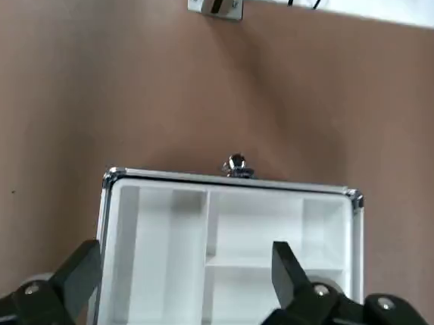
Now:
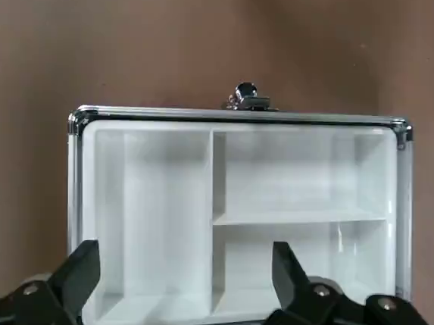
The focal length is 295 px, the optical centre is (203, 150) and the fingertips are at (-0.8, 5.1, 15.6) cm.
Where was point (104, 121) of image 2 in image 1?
[128, 179]
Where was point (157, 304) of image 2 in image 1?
out of view
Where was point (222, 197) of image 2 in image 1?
[214, 243]
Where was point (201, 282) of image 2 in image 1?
[192, 314]
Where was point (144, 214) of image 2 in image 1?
[151, 254]
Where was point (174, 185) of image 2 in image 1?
[176, 232]
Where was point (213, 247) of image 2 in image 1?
[204, 284]
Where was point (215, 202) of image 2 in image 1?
[208, 247]
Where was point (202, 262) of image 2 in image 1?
[194, 297]
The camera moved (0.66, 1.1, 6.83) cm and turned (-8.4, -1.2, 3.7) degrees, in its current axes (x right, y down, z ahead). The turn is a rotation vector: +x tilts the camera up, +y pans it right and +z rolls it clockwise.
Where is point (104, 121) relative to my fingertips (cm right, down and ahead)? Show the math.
Match in image 1: (128, 179)
Lens distortion: small
Without the rotation = (128, 179) rotated by (8.4, 1.2, -3.7) degrees = (136, 140)
Shift in x = 136 - 104 = 32 px
Pixels from centre = 136 - 203 = -67 px
Depth = (focal length * move right - pixels from centre * move ahead) / shift = (295 * 0.66 - (-67) * 6.83) / 32 = (194.7 - (-457.61)) / 32 = 652.31 / 32 = 20.4 cm
Right of the camera = (x - centre x) * depth / focal length = (104 - 203) * 20.4 / 295 = -6.8 cm
Down from the camera = (y - centre y) * depth / focal length = (121 - 150) * 20.4 / 295 = -2.0 cm
Offset = (right, down, depth) - fingertips = (-6.8, -2.0, 20.4) - (-0.8, 5.1, 15.6) = (-6.0, -7.1, 4.8) cm
Between the fingers? no
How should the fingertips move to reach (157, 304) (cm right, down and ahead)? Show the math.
Match in image 1: out of view, so can't triangulate
Depth by eye ≈ 22.2 cm
Right of the camera = (x - centre x) * depth / focal length = (157 - 203) * 22.2 / 295 = -3.5 cm
Down from the camera = (y - centre y) * depth / focal length = (304 - 150) * 22.2 / 295 = 11.6 cm
Offset = (right, down, depth) - fingertips = (-3.5, 11.6, 22.2) - (-0.8, 5.1, 15.6) = (-2.7, 6.5, 6.6) cm
Between the fingers? no
